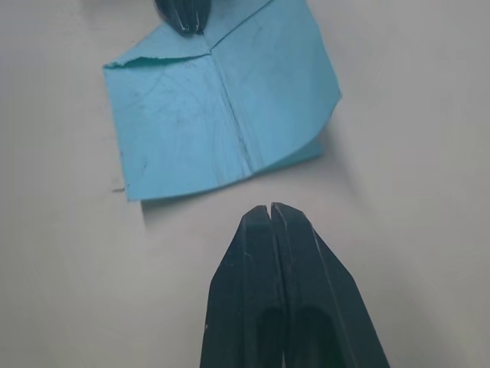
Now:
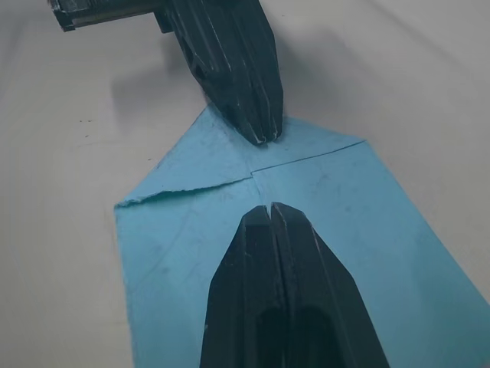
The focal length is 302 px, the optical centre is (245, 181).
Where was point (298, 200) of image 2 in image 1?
[251, 65]
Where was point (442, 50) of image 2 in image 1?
out of view
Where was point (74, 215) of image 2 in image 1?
[62, 78]
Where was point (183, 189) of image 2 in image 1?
[156, 57]
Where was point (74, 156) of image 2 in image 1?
[58, 37]
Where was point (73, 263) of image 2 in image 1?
[64, 109]
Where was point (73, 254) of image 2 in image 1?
[63, 104]
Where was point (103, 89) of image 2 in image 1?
out of view
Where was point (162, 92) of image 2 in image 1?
out of view
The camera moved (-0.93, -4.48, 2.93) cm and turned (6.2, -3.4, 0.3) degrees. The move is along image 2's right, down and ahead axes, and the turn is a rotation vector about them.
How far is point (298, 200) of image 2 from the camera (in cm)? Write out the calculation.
In image 1: (251, 65)
Lens distortion: small
With the camera's turn undone = (251, 65) rotated by (-6.2, 3.4, -0.3) degrees = (268, 101)
Parallax in y = 101 − 200 = -99 px
Pixels from centre = 101 − 181 = -80 px
Depth = (focal length × move down − pixels from centre × move ahead) ÷ parallax = (302 × (-4.48) − (-80) × 2.93) ÷ (-99) = (-1352.96 − (-234.4)) ÷ (-99) = -1118.56 ÷ (-99) = 11.3 cm
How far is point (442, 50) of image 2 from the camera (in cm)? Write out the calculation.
In image 1: out of view, so can't triangulate
Depth by eye ≈ 17.2 cm
